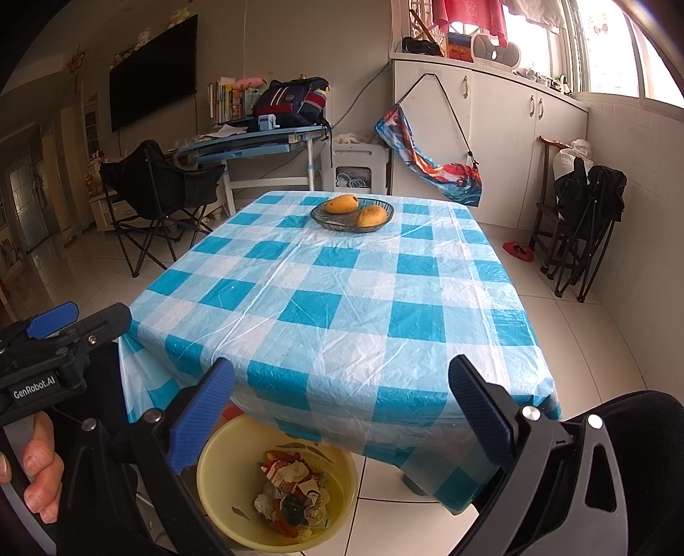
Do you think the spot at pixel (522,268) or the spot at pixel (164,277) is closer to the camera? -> the spot at pixel (164,277)
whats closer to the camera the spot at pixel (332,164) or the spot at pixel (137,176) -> the spot at pixel (137,176)
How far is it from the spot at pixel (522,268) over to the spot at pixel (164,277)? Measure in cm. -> 141.7 centimeters
